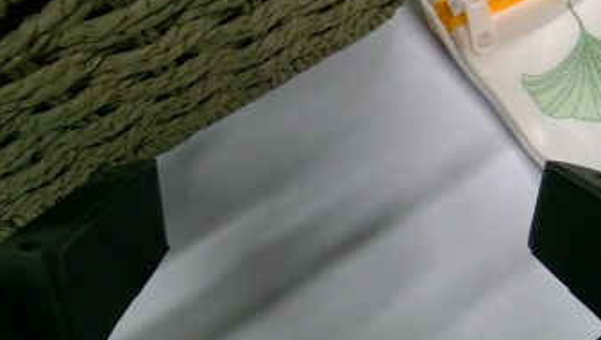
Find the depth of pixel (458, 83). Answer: About 13.9 centimeters.
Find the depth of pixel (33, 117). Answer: About 8.6 centimeters.
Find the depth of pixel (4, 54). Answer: About 6.8 centimeters.
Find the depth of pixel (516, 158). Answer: About 13.3 centimeters.
